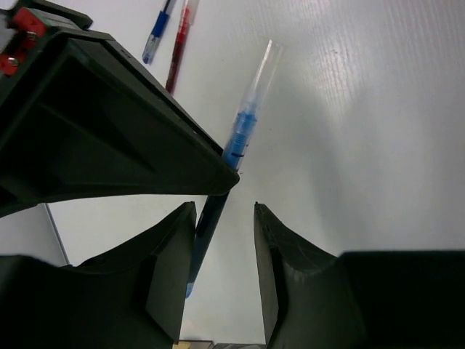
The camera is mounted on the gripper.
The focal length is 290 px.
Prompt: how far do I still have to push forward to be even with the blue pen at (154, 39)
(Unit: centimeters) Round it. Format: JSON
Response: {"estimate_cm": 28}

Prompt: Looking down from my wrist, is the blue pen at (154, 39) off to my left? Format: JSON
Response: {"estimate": true}

